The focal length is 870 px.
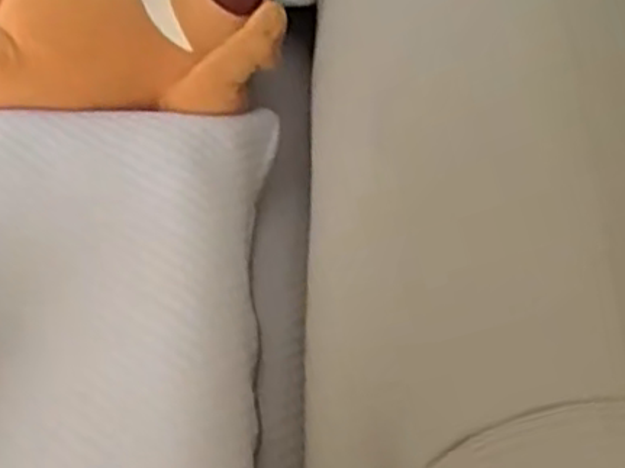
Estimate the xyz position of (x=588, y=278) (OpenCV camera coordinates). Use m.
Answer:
(0.322, 0.054, 1.110)

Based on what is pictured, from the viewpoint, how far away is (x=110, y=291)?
891mm

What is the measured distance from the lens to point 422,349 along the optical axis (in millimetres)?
1015

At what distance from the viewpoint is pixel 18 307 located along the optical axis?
2.934 ft

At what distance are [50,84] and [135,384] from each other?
17.41 inches

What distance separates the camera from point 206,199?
38.30 inches

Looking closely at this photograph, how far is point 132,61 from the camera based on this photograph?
1.062 metres

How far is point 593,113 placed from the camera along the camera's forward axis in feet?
3.348

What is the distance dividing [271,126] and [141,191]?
0.174 metres

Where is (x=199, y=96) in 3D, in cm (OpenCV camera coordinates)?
(-13.4, -16.2, 101.7)

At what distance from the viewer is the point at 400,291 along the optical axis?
1051 mm

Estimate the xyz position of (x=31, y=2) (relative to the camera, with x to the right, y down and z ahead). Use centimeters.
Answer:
(-35.7, -29.6, 107.1)

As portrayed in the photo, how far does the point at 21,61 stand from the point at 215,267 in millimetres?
399

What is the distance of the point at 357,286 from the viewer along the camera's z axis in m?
1.029

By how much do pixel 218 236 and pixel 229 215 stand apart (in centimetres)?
3.4

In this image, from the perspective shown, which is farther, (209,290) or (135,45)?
(135,45)

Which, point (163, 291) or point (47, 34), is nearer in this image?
point (163, 291)

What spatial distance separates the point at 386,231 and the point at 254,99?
0.713ft

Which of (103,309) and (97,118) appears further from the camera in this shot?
(97,118)

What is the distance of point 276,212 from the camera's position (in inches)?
39.86

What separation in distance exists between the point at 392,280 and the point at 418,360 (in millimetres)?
97
